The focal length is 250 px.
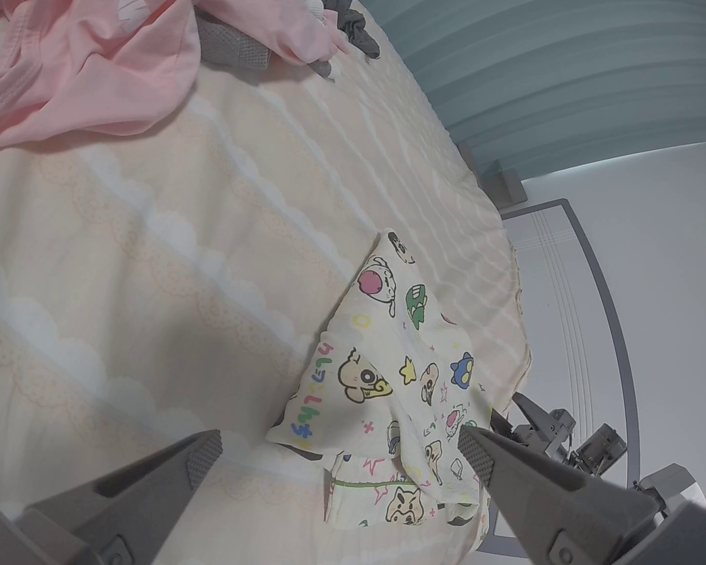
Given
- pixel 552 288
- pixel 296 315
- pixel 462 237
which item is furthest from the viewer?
pixel 552 288

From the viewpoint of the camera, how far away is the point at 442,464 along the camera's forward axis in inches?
9.05

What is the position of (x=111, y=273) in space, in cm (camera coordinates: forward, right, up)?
(8.4, -10.6, 0.7)

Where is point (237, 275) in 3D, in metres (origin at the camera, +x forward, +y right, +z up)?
(0.138, -0.067, 0.005)

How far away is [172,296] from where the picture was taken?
10.6 cm

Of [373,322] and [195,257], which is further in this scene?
[373,322]

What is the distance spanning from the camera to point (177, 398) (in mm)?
93

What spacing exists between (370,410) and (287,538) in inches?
4.03

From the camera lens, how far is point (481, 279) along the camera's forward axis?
1.865 feet

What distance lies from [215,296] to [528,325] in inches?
41.24

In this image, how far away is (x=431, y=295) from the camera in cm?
27.9

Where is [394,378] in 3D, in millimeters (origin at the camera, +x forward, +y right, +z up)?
(176, 31, -69)

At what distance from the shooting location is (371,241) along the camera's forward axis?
259mm

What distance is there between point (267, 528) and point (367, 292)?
17.3 cm

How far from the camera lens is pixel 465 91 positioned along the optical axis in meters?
1.070

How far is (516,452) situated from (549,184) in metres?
1.695

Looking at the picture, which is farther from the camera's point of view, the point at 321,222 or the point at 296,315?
the point at 321,222

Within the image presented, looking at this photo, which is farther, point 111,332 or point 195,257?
point 195,257

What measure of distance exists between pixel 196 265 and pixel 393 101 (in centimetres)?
55.8

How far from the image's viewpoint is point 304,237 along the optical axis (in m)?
0.188

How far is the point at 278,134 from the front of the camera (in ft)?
0.622

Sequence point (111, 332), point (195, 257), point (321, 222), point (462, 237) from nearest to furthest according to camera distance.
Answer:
point (111, 332) < point (195, 257) < point (321, 222) < point (462, 237)

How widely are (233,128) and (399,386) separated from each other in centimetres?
22.4
